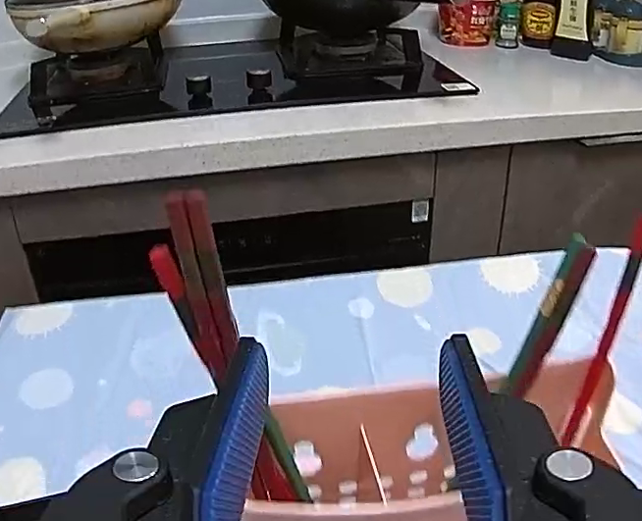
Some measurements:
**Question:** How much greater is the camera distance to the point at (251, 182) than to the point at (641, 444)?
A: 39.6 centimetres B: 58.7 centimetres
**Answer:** A

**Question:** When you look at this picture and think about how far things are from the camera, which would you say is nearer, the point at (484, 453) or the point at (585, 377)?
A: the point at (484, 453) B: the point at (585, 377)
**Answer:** A

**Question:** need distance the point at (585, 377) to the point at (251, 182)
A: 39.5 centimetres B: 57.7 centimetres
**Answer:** B

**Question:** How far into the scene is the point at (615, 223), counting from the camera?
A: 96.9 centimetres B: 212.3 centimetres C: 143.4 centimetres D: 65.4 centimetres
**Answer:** A

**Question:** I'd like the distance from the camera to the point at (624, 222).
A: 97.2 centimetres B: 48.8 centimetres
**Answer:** A

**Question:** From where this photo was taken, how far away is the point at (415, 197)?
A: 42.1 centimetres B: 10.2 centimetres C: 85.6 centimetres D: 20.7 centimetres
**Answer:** C

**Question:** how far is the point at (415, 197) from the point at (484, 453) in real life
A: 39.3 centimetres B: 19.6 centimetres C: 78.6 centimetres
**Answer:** C

